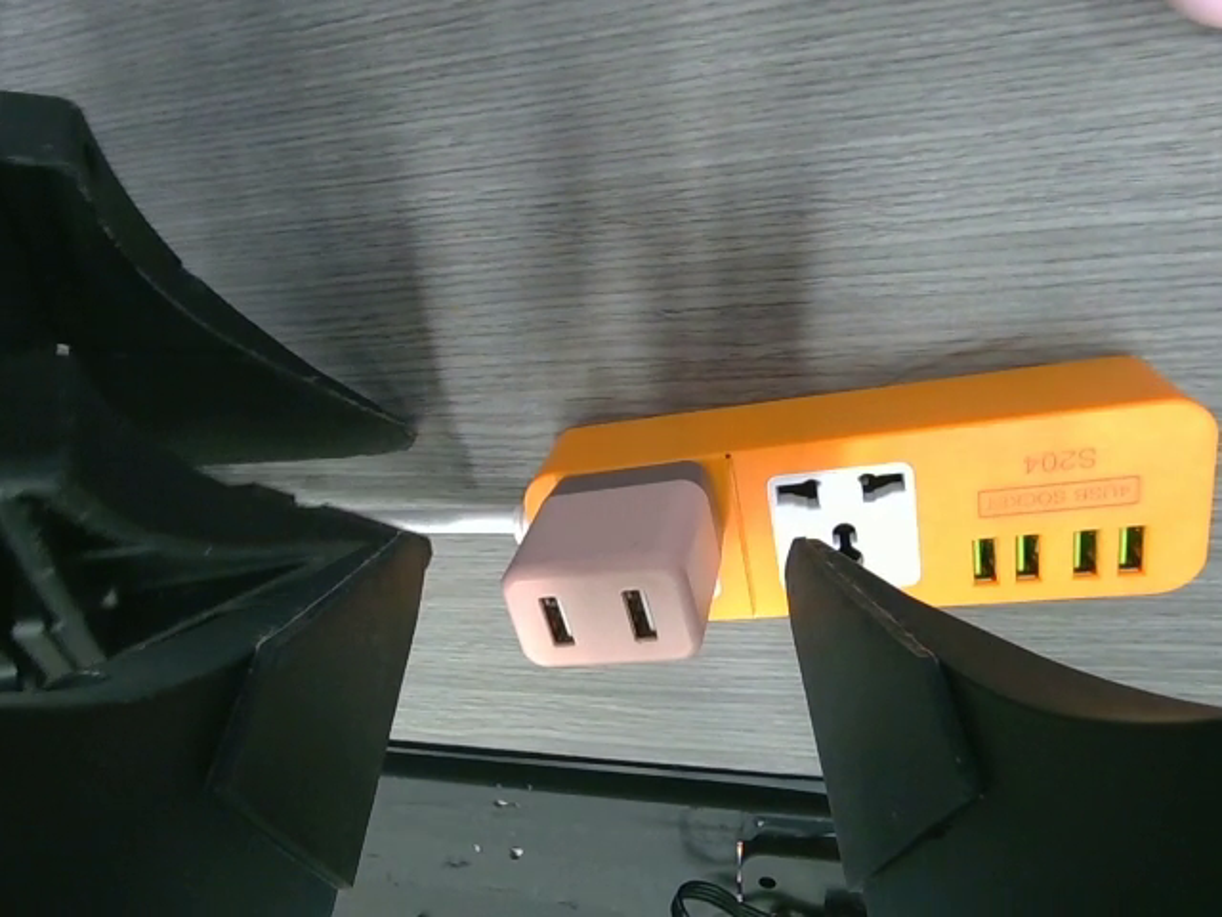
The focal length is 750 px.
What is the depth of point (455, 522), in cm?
22.8
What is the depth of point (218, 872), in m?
0.08
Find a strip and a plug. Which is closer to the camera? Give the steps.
Strip: at (993, 461), depth ≈ 16.7 cm
Plug: at (611, 566), depth ≈ 14.7 cm
Compare the depths: 14.7 < 16.7
Closer to the camera: plug
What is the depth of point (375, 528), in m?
0.19
